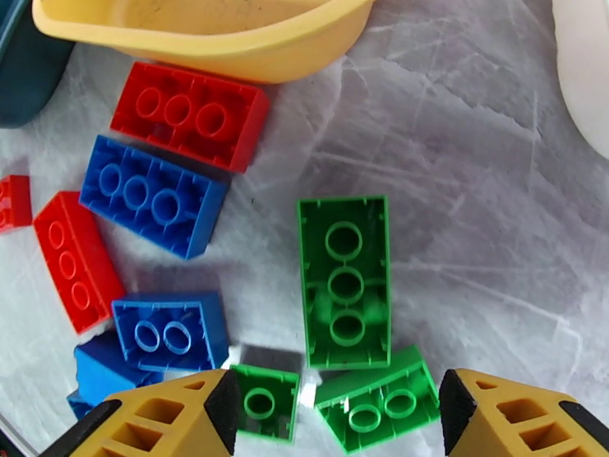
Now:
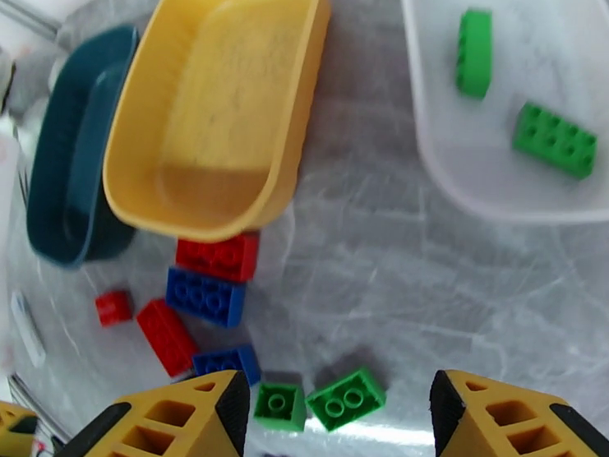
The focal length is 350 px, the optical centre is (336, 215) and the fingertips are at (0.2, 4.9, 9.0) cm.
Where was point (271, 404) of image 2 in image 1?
[249, 406]
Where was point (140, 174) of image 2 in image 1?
out of view
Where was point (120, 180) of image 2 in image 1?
out of view
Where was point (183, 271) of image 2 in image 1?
[121, 143]
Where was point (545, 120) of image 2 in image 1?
out of view
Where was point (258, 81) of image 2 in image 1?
out of view
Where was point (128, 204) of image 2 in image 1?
[63, 13]
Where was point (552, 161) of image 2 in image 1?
out of view
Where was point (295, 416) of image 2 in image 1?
[293, 430]
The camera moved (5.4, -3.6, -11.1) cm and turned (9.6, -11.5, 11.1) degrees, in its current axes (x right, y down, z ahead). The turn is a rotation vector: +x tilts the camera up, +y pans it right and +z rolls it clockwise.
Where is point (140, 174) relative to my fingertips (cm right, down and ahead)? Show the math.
In image 1: out of view, so can't triangulate
Depth ≈ 26.3 cm
Right of the camera ≈ -17.0 cm
Down from the camera ≈ -3.5 cm
From the fingertips = (right, down, depth) − fingertips = (-17.0, -3.5, 26.3) − (0.2, 4.9, 9.0) = (-17.2, -8.4, 17.3) cm
Between the fingers? no
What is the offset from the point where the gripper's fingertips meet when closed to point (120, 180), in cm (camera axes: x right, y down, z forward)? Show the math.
In image 1: out of view, so can't triangulate
Depth ≈ 23.8 cm
Right of the camera ≈ -17.5 cm
Down from the camera ≈ -2.8 cm
From the fingertips = (right, down, depth) − fingertips = (-17.5, -2.8, 23.8) − (0.2, 4.9, 9.0) = (-17.7, -7.7, 14.8) cm
Between the fingers? no
